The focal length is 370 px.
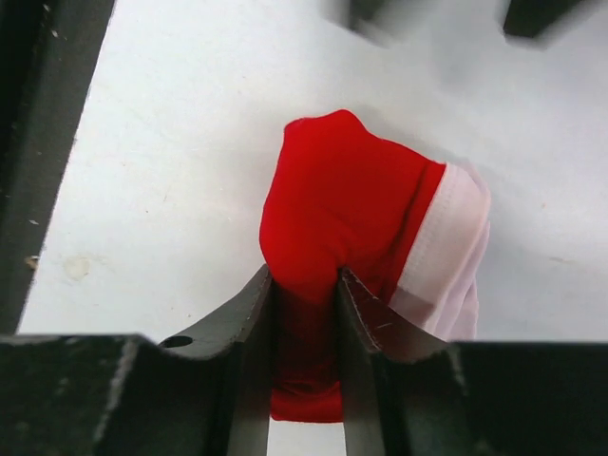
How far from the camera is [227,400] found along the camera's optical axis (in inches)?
2.34

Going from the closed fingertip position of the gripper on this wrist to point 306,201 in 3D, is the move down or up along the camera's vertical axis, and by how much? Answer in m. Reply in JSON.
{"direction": "up", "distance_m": 0.026}

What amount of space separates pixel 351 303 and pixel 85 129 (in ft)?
0.426

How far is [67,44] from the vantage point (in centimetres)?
14.9

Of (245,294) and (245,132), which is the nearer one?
(245,294)

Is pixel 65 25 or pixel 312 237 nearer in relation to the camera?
pixel 312 237

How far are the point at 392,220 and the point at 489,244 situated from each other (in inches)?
2.82

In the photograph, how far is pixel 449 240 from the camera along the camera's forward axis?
13.4cm

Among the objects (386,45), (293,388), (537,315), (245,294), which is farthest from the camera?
(537,315)

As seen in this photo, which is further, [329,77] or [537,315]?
[537,315]

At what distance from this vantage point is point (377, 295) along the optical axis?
140 millimetres

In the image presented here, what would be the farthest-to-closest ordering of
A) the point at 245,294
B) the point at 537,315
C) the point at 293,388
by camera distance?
the point at 537,315, the point at 293,388, the point at 245,294

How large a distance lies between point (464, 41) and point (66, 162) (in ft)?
0.584

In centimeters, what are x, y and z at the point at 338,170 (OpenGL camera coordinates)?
(1.0, 2.0, -12.5)

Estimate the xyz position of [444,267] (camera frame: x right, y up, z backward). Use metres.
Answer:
(0.050, -0.013, -0.135)

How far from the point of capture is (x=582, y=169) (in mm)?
171

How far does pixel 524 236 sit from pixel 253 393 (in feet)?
0.501

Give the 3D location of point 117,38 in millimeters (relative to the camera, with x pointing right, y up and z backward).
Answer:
(-75, 76, -145)

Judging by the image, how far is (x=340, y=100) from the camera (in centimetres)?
15.6

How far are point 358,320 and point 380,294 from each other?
0.053m

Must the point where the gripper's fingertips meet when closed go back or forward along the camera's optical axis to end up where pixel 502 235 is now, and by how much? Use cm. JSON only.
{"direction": "forward", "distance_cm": 2.6}

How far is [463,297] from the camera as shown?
0.470 feet

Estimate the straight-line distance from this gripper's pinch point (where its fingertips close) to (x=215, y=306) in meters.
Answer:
0.051

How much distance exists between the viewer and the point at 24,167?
15.9 centimetres

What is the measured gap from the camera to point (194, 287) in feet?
0.555

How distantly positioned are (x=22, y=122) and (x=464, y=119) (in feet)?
0.622

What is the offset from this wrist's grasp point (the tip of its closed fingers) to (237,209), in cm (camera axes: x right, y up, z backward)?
(-3.0, 2.6, -1.3)
